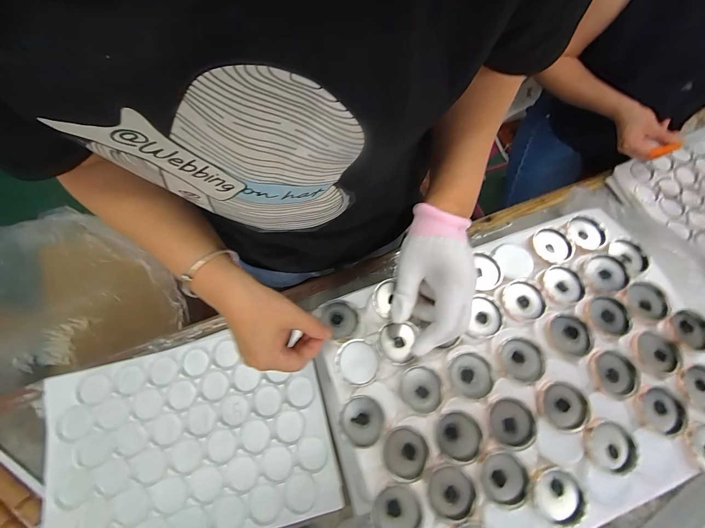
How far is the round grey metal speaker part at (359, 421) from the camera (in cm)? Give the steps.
Edges: (362, 395), (362, 447)
Real size ~ 5.4 cm
Size in pixels = 447 - 395 = 52 px
Focal length ~ 310 px
Distance = focal length * real size / size in pixels = 310 * 5.4 / 52 = 32.2 cm
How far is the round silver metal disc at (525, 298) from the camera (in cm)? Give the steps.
Edges: (501, 301), (544, 301)
Real size ~ 5.0 cm
Size in pixels = 544 - 501 = 43 px
Distance = focal length * real size / size in pixels = 310 * 5.0 / 43 = 36.0 cm
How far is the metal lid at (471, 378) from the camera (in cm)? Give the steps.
Edges: (472, 352), (472, 398)
Real size ~ 5.0 cm
Size in pixels = 398 - 352 = 46 px
Distance = focal length * real size / size in pixels = 310 * 5.0 / 46 = 33.7 cm
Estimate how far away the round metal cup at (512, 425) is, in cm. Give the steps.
Edges: (512, 398), (512, 447)
Real size ~ 5.0 cm
Size in pixels = 447 - 398 = 49 px
Distance = focal length * real size / size in pixels = 310 * 5.0 / 49 = 31.6 cm
